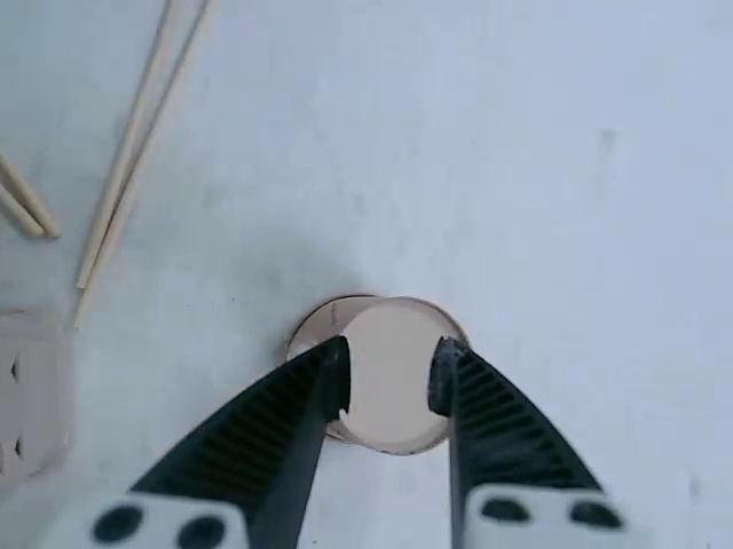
The range from the camera to point (26, 241) is 238 mm.
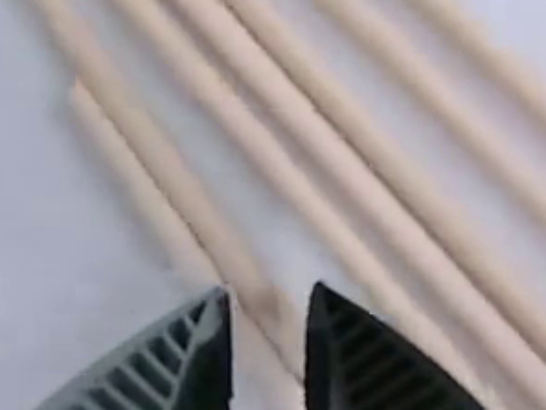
The range from the camera to point (17, 368) is 161 mm.
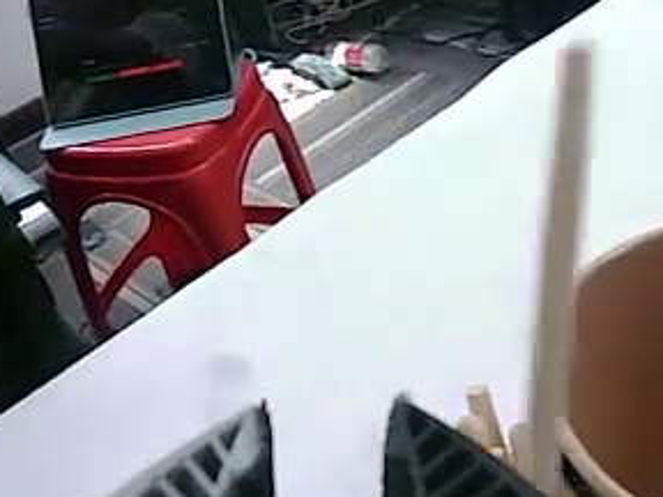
The range from the camera to point (519, 339) is 450 mm.
